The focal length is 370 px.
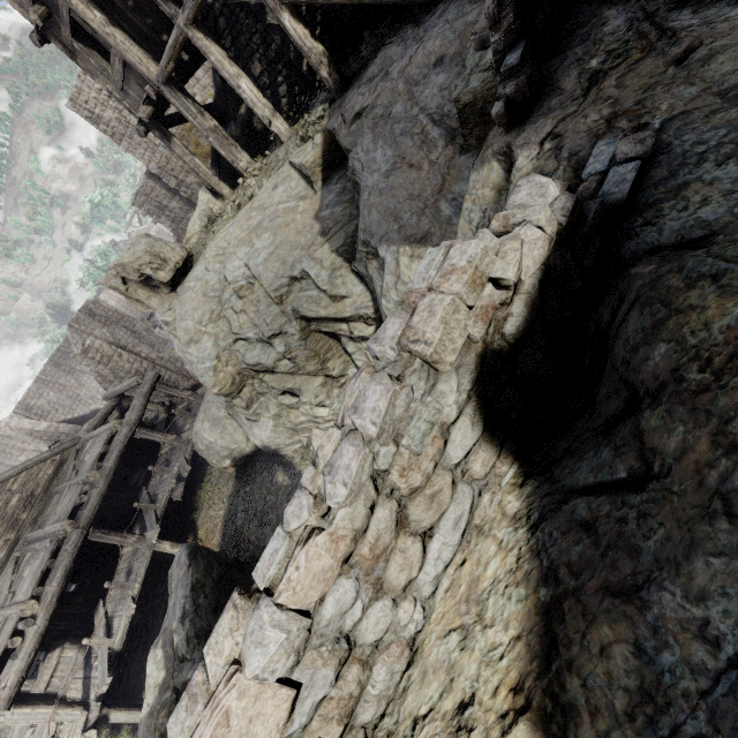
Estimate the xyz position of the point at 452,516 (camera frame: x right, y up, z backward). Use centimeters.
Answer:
(32, -56, -141)

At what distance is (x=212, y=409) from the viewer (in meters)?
15.0

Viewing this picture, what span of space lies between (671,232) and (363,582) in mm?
1855

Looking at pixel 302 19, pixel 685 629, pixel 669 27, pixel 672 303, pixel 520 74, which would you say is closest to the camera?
pixel 685 629

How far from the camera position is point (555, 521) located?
4.38 ft

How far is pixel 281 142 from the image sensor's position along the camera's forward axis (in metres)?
9.90

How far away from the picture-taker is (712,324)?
119 centimetres

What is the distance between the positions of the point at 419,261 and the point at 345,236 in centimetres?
320

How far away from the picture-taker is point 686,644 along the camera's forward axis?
0.96 m

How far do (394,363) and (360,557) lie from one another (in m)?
0.63

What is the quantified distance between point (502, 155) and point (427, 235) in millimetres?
2085

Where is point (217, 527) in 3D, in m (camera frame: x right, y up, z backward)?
(-6.02, -6.29, -14.64)

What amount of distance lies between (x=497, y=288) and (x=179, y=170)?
28.7 m

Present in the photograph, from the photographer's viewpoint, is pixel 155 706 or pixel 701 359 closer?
pixel 701 359

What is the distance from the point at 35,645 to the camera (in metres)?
10.6

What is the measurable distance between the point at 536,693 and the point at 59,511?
56.1 feet

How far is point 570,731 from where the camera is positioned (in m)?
1.04

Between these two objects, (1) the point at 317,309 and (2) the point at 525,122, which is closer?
(2) the point at 525,122

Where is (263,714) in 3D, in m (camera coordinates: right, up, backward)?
(-0.29, -0.94, -1.01)

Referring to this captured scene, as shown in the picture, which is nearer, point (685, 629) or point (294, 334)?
point (685, 629)

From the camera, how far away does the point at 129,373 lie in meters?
21.3

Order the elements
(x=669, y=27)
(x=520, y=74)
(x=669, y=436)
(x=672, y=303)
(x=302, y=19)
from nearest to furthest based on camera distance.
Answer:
(x=669, y=436), (x=672, y=303), (x=669, y=27), (x=520, y=74), (x=302, y=19)

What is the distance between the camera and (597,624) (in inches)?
43.9
